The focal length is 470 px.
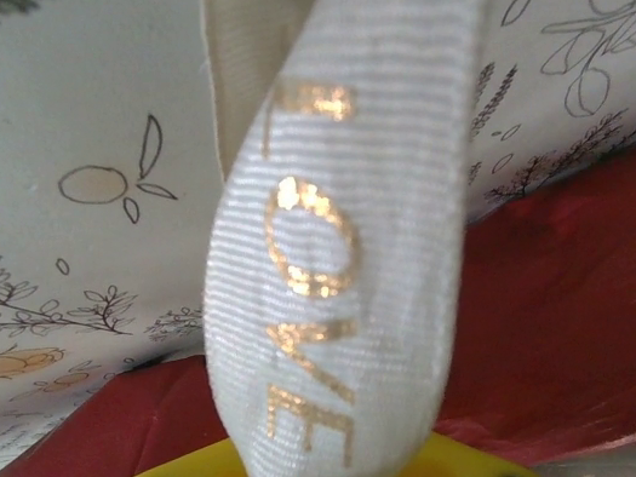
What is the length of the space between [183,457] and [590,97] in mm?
97

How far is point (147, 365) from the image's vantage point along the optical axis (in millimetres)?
140

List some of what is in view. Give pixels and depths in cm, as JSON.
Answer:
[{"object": "ribbon", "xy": [327, 269], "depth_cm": 5.1}]

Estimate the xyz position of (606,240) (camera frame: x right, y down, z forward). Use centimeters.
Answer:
(6.0, 0.0, 9.8)

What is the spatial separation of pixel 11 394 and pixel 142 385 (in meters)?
0.032

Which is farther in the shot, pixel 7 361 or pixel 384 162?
pixel 7 361

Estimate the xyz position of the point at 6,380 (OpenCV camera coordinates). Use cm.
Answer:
(-7.4, 3.4, 11.0)

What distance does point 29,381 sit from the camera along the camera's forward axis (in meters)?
0.117

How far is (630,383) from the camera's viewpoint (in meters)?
0.084

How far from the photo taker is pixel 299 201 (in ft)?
0.166

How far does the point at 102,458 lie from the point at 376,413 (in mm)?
85

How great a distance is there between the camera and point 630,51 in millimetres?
81

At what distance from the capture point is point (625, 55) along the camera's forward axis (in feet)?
0.268

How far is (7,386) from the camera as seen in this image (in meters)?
0.113

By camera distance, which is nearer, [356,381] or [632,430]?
[356,381]

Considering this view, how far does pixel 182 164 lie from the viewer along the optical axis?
0.207 feet

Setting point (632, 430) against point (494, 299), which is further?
point (494, 299)
